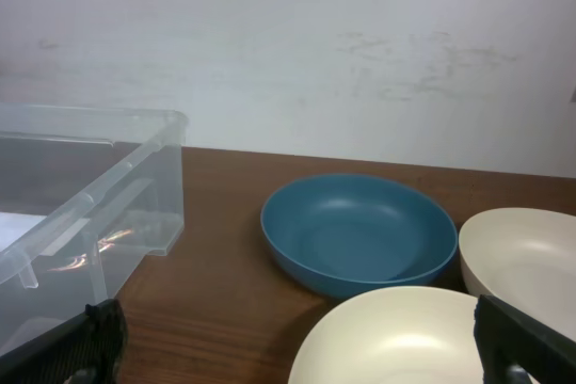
Query: Should the operator aim the camera further right or left to frame the cream plate seen at (393,339) in the middle?
Result: Right
Query: Is the pixel column number of the container seen at (67,181) lower than that of the image's centre column?
Result: Yes
Query: Pushing the cream plate seen at (393,339) rightward: does that bring it nearer the image centre?
Result: No
